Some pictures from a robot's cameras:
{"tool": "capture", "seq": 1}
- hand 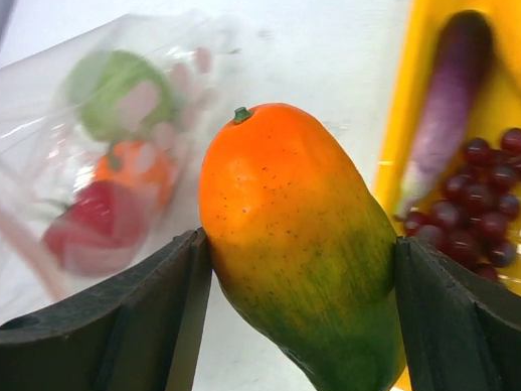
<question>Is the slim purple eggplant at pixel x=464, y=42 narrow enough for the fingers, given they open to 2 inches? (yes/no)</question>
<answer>yes</answer>
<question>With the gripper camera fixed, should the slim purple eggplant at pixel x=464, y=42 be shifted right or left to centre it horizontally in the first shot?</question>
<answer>left</answer>
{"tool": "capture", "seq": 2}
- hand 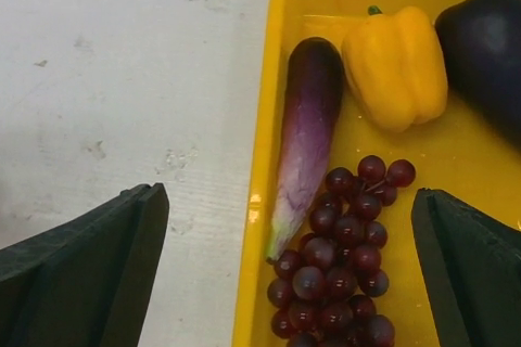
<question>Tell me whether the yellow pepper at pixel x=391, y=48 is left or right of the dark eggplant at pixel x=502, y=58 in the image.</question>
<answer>left</answer>
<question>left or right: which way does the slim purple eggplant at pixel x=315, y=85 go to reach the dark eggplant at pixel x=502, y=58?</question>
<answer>right</answer>
